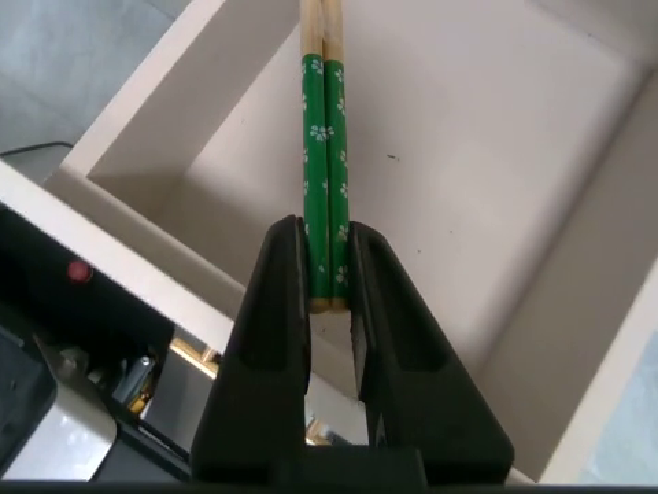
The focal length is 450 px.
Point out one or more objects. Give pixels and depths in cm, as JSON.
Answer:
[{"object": "chopsticks", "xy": [321, 179], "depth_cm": 12.3}]

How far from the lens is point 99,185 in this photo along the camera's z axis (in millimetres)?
283

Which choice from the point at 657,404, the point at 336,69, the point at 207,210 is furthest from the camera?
the point at 657,404

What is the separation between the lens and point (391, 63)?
1.477 feet

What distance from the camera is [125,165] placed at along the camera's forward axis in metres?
0.300

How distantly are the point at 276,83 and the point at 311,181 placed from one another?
337 millimetres

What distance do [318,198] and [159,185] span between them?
29.3 cm

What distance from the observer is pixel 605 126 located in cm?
47.3

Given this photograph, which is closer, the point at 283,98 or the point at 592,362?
the point at 592,362

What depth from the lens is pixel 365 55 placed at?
0.446m

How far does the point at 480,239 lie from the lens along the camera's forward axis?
43.4 centimetres

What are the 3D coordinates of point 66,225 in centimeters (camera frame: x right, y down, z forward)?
(-13.8, -1.1, 22.5)

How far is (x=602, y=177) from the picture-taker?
16.65 inches

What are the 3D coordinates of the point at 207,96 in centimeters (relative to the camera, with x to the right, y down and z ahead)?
(-9.8, -12.1, 35.3)

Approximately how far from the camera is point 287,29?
0.421 m

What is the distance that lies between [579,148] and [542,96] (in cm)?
6.4

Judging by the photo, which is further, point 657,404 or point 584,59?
point 657,404

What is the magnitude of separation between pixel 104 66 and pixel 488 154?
74.7cm
